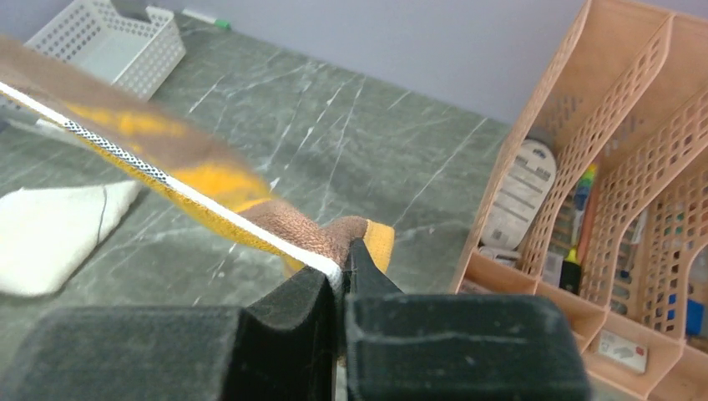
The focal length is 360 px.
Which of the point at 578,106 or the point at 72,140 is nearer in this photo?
the point at 578,106

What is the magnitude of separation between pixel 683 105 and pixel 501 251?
0.274 meters

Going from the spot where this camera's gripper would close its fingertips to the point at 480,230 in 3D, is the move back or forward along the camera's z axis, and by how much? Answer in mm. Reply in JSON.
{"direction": "forward", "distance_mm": 311}

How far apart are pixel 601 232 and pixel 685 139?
15.3 centimetres

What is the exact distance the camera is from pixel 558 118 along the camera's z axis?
21.06 inches

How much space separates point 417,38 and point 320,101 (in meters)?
0.203

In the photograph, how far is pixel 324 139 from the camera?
2.074 ft

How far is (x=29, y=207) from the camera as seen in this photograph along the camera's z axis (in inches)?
21.45

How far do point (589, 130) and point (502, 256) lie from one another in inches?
8.00

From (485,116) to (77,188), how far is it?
27.84 inches

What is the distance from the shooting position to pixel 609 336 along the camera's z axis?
423 millimetres

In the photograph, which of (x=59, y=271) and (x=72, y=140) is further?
(x=72, y=140)

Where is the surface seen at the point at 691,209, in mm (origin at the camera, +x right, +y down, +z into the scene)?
(441, 14, 477)

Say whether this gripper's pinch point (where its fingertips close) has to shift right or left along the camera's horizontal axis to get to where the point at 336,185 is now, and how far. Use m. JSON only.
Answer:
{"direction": "left", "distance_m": 0.034}

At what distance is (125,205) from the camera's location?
1.852 ft

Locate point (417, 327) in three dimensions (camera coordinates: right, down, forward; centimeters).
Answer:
(0.5, 1.2, 3.3)

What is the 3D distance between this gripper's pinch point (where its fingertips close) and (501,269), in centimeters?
34.9

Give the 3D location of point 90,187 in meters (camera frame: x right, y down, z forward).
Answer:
(-0.432, -0.018, 0.574)

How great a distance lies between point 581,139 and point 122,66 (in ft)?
2.715

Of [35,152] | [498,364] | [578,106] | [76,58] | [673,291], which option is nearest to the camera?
[498,364]

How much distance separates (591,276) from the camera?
477 millimetres

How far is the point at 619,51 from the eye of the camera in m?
0.419

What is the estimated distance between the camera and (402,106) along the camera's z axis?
0.666 metres

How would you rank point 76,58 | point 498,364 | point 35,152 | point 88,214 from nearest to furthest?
point 498,364, point 88,214, point 35,152, point 76,58

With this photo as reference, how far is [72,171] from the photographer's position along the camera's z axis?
604mm

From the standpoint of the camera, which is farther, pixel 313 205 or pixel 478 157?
pixel 478 157

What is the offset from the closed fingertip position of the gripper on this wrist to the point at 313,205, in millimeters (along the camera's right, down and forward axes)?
(-68, -8, 422)
